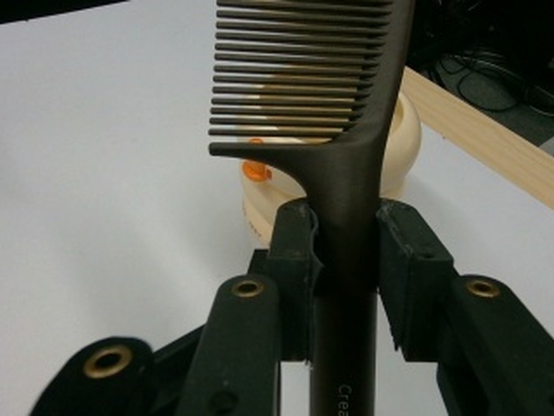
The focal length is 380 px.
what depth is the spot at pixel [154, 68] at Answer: Approximately 393 mm.
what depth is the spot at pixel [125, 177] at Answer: Approximately 297 mm.
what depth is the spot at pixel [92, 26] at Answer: Approximately 444 mm.
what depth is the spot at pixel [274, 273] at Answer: Approximately 71 mm.
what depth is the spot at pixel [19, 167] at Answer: Approximately 303 mm.
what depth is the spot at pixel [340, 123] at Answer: Approximately 77 mm.
